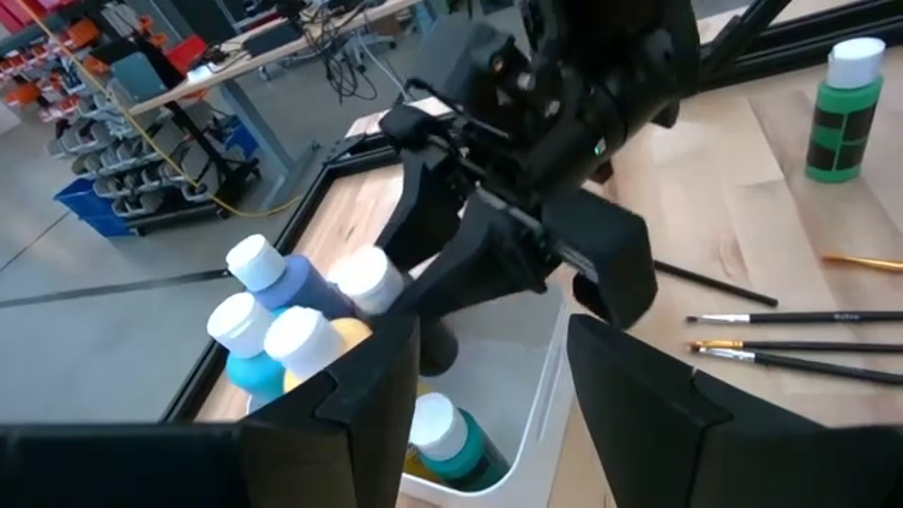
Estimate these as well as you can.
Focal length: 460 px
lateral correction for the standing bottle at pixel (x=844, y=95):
right
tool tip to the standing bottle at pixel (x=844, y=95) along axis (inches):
9.0
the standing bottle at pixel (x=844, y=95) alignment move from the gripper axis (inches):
9.9 to the right / 2.1 up
